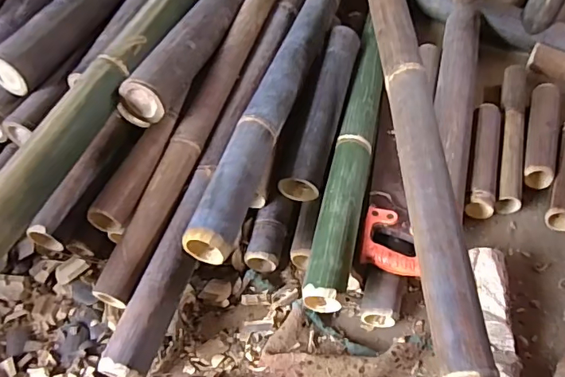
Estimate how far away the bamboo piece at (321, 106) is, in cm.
89.1
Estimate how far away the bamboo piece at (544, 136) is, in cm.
95.3
